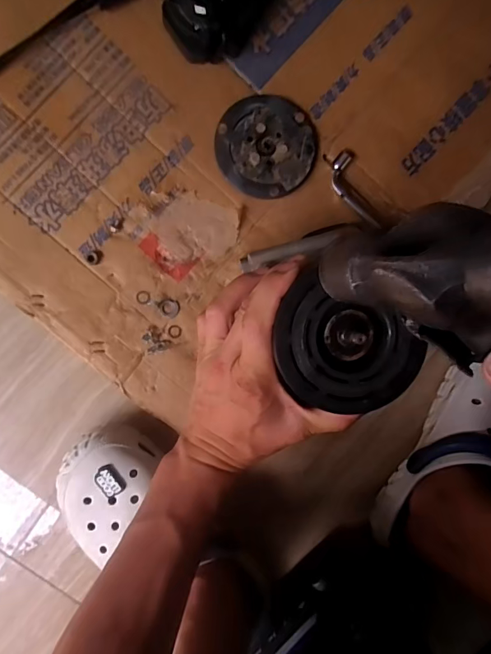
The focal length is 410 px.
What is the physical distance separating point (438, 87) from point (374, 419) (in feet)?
1.224

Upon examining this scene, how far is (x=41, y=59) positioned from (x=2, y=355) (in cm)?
29.3

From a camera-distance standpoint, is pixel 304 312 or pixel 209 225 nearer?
pixel 304 312

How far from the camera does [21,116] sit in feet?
1.288

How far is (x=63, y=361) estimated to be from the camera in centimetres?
41.9

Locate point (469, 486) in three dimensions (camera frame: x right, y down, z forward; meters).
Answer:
(0.204, 0.146, 0.370)

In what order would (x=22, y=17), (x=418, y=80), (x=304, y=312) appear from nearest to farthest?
(x=304, y=312)
(x=22, y=17)
(x=418, y=80)

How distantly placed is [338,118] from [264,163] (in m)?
0.095

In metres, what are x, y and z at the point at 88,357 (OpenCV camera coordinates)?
(-0.160, 0.031, 0.414)

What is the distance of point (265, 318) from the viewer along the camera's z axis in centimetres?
25.4

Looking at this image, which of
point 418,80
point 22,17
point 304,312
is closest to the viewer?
point 304,312

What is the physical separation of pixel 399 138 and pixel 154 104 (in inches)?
10.10

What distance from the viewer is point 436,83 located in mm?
425

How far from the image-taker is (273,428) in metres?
0.286

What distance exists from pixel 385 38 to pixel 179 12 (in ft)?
0.699

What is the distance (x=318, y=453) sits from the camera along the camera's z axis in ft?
1.559

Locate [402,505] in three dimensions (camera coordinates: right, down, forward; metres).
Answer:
(0.169, 0.192, 0.437)

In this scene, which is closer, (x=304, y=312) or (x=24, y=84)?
(x=304, y=312)

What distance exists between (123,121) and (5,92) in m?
0.111

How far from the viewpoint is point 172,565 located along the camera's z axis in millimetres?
243

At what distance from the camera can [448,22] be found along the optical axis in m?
0.422

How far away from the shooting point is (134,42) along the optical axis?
1.297ft

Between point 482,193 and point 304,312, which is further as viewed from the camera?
point 482,193
